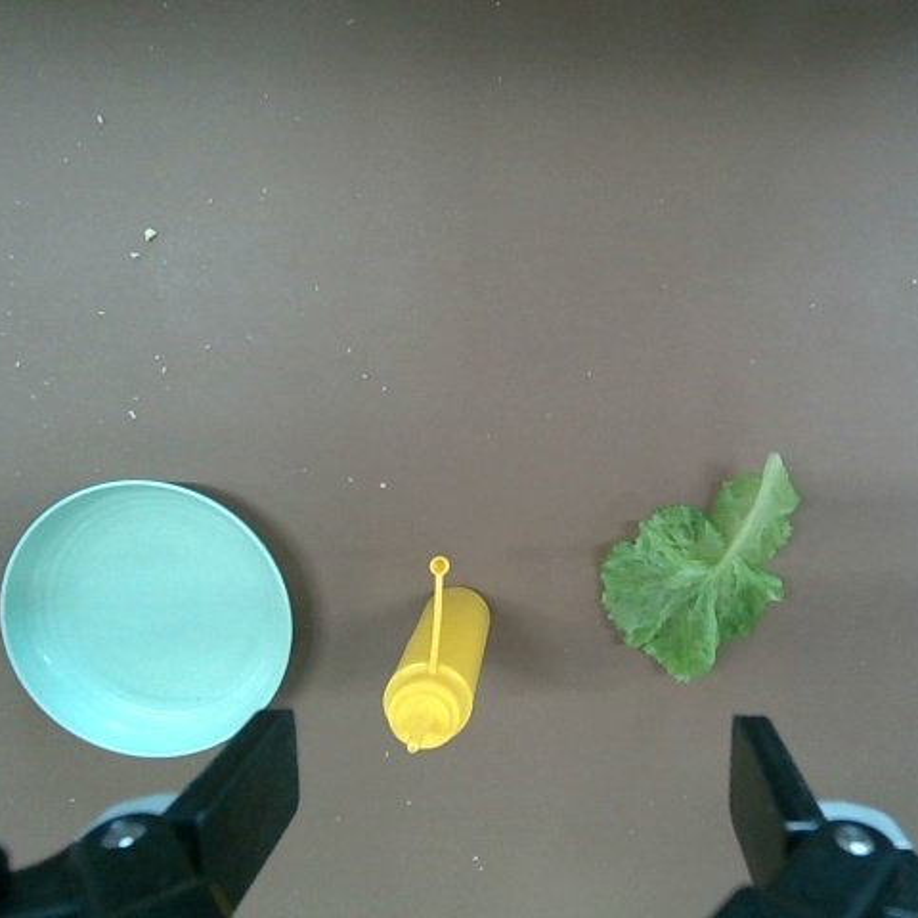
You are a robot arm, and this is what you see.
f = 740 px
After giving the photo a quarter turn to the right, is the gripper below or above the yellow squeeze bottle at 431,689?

below

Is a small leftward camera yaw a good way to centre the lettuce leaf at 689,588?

no

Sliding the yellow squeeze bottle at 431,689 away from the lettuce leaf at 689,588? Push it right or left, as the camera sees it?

left

